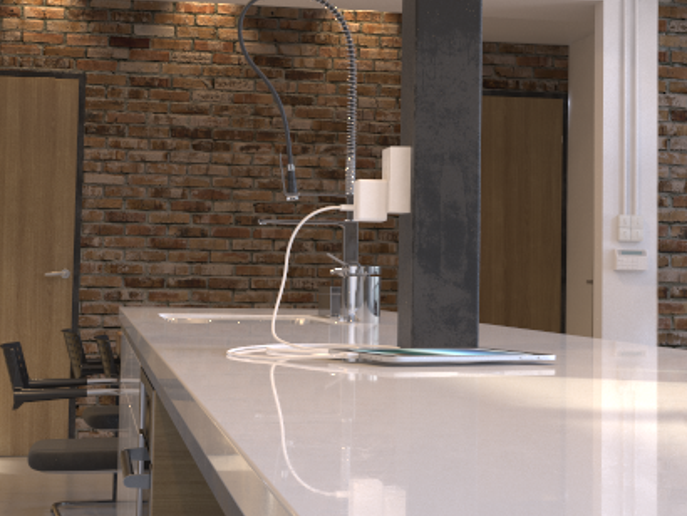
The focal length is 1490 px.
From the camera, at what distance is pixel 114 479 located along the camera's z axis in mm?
6640

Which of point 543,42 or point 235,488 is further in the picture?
point 543,42

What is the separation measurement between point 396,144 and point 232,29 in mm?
1165

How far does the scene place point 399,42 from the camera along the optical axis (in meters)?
8.68

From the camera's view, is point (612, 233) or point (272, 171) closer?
point (612, 233)

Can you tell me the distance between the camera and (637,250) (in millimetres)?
7042

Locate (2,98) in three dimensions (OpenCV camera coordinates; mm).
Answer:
(-1895, -893, 8286)

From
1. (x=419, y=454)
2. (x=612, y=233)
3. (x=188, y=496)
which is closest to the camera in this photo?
(x=419, y=454)

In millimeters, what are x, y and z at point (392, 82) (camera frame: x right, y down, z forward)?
(291, -1028, 8668)

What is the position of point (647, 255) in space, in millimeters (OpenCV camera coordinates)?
(1447, -13, 7041)

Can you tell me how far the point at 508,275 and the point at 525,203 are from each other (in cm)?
44

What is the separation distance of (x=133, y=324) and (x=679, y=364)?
1.50 meters

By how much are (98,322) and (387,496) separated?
25.5 feet

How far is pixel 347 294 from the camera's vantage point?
3.44 metres

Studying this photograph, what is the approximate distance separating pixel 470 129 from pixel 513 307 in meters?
6.70

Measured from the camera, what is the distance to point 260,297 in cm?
854

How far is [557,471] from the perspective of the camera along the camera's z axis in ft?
2.72

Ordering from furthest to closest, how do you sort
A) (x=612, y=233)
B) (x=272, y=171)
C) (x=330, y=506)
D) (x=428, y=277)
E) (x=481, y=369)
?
(x=272, y=171) → (x=612, y=233) → (x=428, y=277) → (x=481, y=369) → (x=330, y=506)

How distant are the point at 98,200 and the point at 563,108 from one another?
2799mm

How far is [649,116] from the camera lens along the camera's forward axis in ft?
23.3

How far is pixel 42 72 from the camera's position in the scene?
834cm

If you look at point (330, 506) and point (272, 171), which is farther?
point (272, 171)

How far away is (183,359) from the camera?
1.86m
